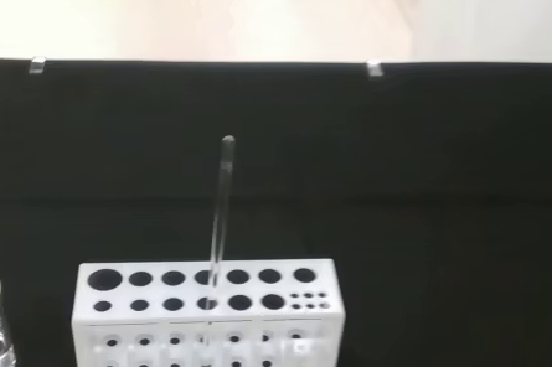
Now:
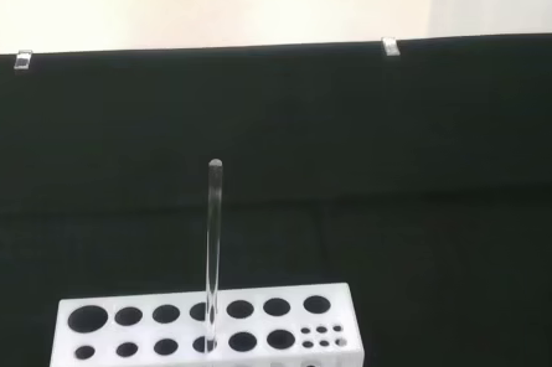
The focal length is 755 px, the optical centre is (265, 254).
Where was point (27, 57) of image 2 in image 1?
[42, 62]
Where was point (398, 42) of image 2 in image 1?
[381, 65]
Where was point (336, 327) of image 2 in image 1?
[321, 294]
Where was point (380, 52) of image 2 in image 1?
[364, 73]
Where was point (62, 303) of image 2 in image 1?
[82, 266]
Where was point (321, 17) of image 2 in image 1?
[309, 46]
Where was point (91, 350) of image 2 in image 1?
[108, 304]
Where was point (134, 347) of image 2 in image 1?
[146, 304]
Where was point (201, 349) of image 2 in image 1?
[204, 307]
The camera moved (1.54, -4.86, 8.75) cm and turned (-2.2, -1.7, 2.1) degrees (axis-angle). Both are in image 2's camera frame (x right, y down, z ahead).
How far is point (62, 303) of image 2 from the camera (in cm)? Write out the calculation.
In image 1: (82, 266)
Lens distortion: small
Without the rotation = (82, 266) rotated by (2.2, 1.7, -2.1) degrees = (106, 243)
Parallax in y = 243 - 303 = -60 px
Pixels from centre = 243 - 254 = -11 px
Depth = (focal length * move down - pixels from centre * move ahead) / parallax = (755 * (-4.86) - (-11) * 8.75) / (-60) = (-3669.3 - (-96.25)) / (-60) = -3573.05 / (-60) = 59.6 cm
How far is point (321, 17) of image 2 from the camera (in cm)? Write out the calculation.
In image 1: (309, 46)
Lens distortion: small
Without the rotation = (309, 46) rotated by (2.2, 1.7, -2.1) degrees = (324, 12)
Parallax in y = 12 - 17 = -5 px, too small to triangulate
Depth ≈ 259.1 cm
